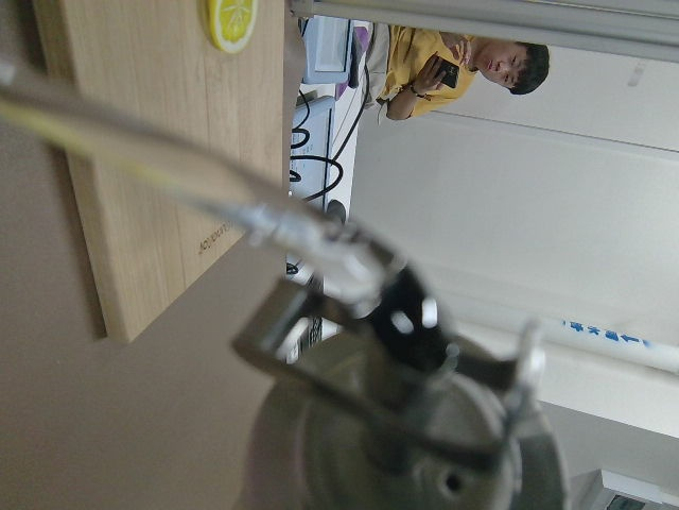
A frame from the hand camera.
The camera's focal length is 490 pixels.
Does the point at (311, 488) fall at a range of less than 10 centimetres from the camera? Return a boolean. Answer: false
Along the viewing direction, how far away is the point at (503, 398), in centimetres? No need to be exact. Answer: roughly 18 centimetres
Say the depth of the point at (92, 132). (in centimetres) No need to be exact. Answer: roughly 24 centimetres
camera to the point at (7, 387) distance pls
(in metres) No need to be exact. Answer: roughly 0.25 metres
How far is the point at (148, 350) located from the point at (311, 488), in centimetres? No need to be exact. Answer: roughly 23 centimetres
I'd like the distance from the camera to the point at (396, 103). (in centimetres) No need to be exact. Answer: roughly 210 centimetres
